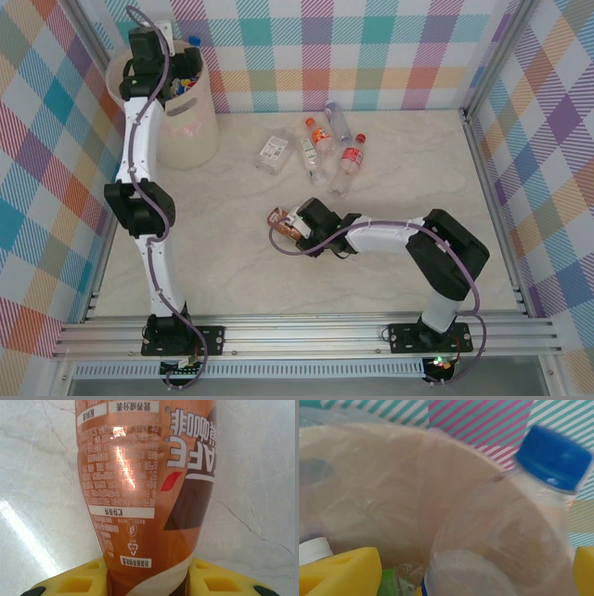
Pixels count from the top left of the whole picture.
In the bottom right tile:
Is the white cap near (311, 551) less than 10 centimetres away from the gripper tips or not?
no
